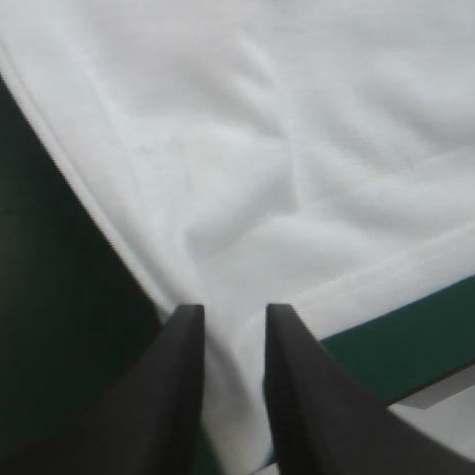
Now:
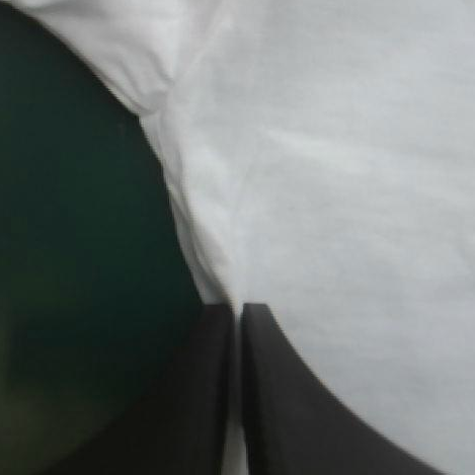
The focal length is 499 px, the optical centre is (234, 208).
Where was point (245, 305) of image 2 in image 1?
on the gripper
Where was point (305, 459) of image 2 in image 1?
on the gripper
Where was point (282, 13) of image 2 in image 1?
out of view
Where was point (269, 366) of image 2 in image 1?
on the gripper
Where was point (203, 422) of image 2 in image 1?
on the gripper
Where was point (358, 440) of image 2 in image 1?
on the gripper
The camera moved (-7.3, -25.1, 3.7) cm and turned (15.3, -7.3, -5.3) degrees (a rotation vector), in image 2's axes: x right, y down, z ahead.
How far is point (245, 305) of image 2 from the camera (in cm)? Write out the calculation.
In image 1: it moves with the camera, so can't triangulate
Depth by eye ~ 11.4 cm
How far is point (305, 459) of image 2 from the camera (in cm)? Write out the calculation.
In image 1: it moves with the camera, so can't triangulate
Depth by eye ~ 6.1 cm
